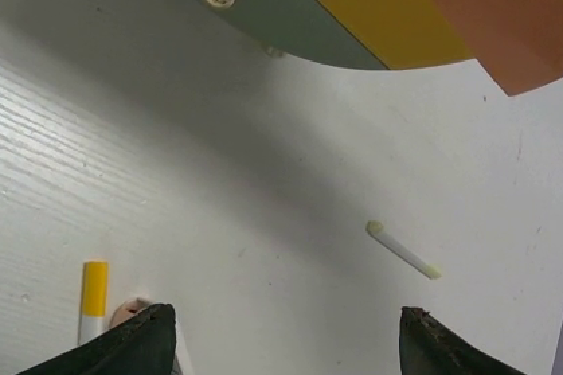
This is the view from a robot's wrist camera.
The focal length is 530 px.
Give the horizontal offset in the image from the fingertips to the white stick @ [375, 229]. (Unit: centimetres) Answer in JSON. Use signs: + is left.
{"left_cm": -6.8}

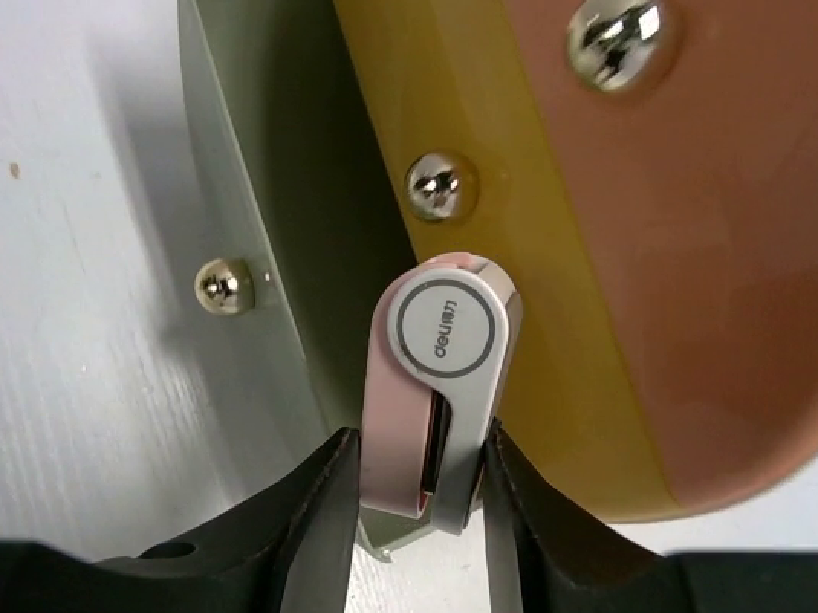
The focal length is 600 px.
Give the horizontal offset in the image from the fingertips to the chrome knob @ [441, 182]. (Unit: centimetres) Answer in JSON. Use signs: + is left.
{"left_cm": -0.4}

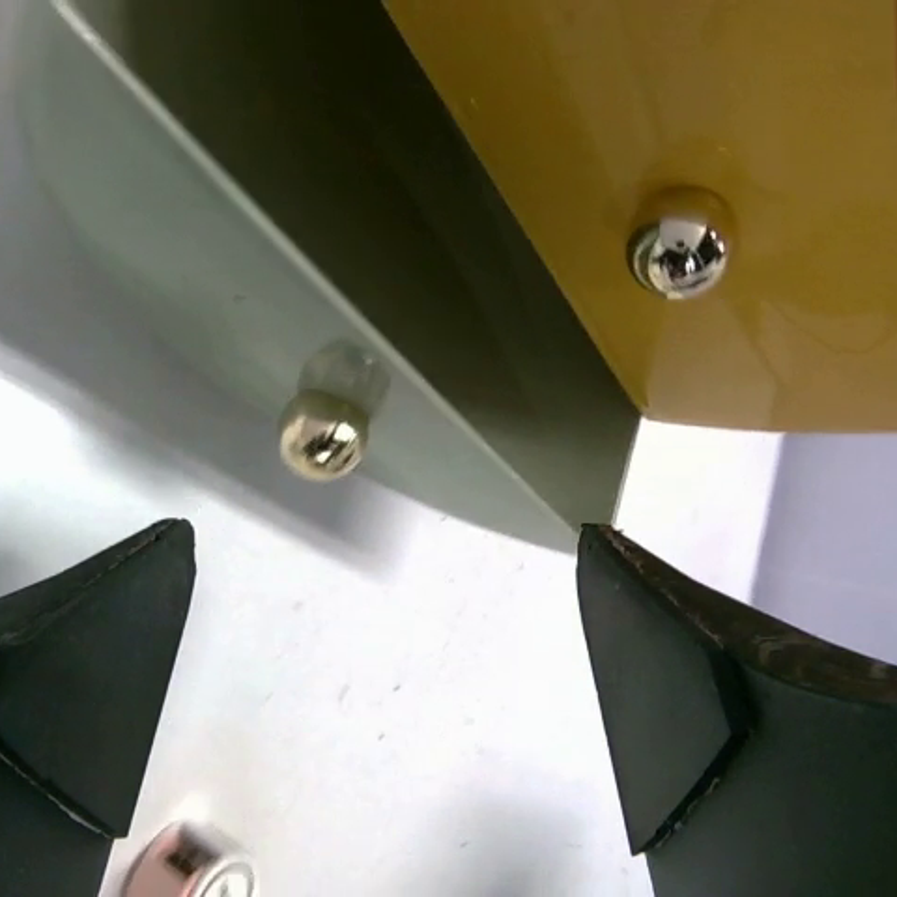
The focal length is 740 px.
Give the horizontal offset in the image from the fingertips to the round metal knob @ [324, 428]. (Unit: centimetres) Answer in JSON. Positive means left.
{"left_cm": 1.5}

